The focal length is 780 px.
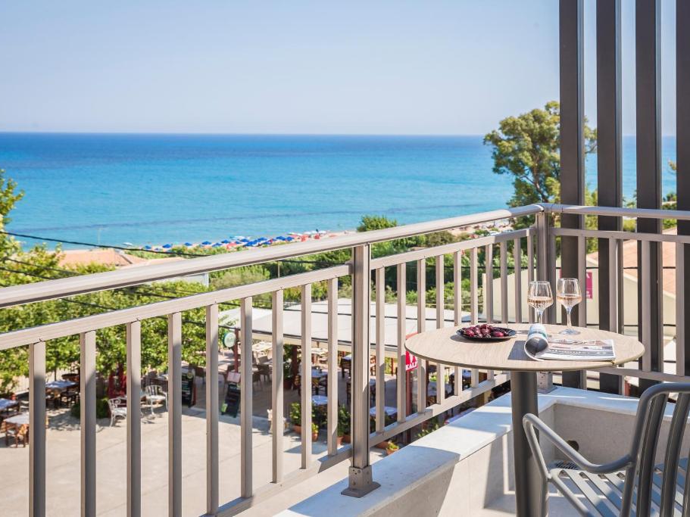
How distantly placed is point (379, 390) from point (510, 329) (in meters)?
0.43

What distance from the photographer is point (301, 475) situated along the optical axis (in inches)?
80.7

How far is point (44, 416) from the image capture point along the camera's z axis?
1.43m

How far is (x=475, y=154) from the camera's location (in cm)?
4741

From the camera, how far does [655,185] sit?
3.22 meters

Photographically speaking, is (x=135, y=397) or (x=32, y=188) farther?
(x=32, y=188)

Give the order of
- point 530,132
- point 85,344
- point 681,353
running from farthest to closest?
1. point 530,132
2. point 681,353
3. point 85,344

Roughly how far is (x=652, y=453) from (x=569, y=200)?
2.12 metres

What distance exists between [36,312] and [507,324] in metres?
23.1

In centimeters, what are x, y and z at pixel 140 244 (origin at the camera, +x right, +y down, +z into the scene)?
(-1103, -78, 4234)

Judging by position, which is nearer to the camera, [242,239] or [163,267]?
[163,267]

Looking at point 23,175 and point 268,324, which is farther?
point 23,175

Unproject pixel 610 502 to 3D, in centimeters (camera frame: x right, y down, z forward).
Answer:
(56, 52, 165)

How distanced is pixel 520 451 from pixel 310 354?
627 millimetres

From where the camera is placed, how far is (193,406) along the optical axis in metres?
24.5

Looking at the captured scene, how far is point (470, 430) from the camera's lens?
274cm

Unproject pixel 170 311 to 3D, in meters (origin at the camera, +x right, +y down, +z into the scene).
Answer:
(-0.36, 0.11, 1.62)

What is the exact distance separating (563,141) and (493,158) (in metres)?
35.3

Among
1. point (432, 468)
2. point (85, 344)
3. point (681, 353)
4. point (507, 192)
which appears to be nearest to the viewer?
point (85, 344)

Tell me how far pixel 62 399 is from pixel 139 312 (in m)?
23.4

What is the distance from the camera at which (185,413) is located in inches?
922

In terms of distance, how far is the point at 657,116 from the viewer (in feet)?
10.6

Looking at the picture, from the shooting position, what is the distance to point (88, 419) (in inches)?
59.2
